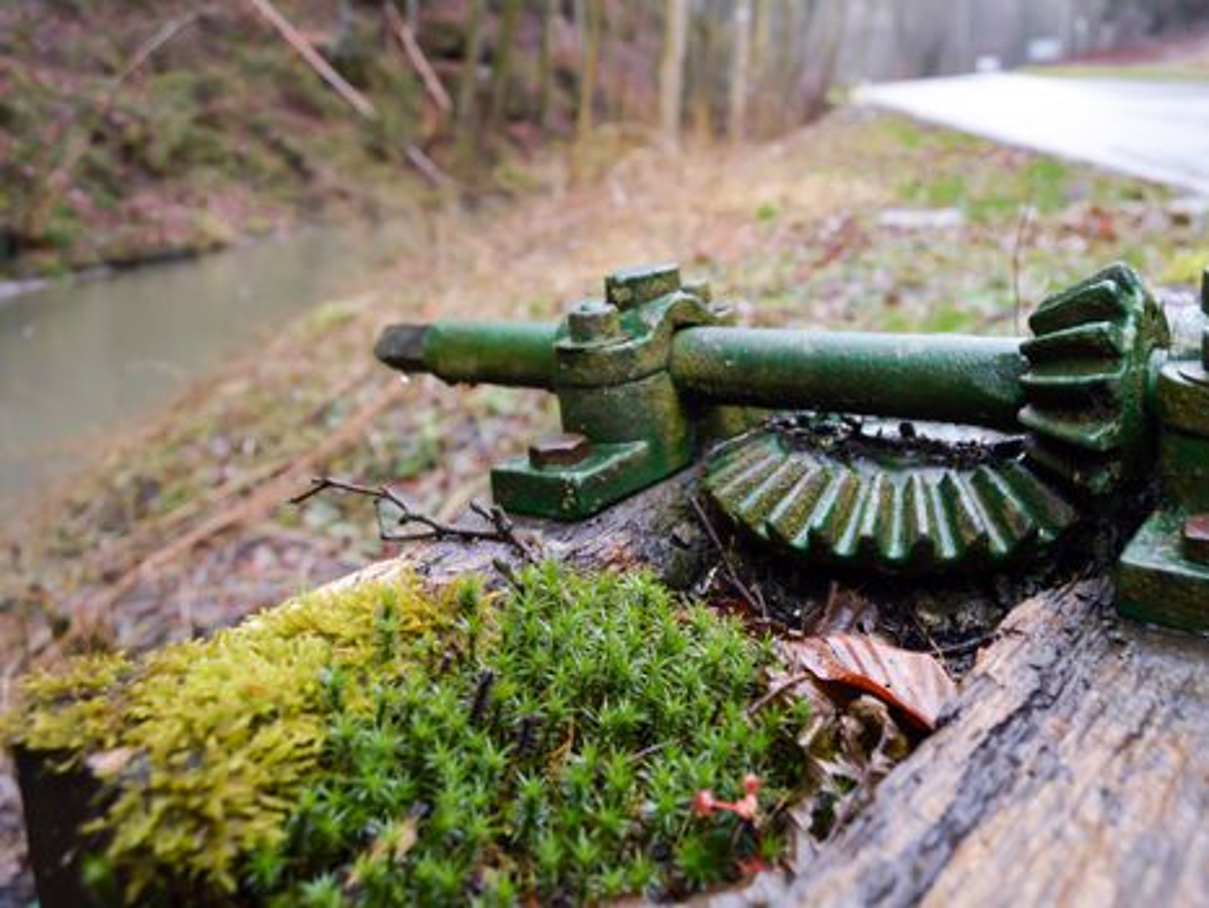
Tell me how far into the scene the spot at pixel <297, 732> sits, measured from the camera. Approximately 642 mm.
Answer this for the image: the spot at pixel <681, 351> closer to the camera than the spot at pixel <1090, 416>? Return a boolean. false
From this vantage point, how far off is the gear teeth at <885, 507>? It's roughly 825 mm from the lens.
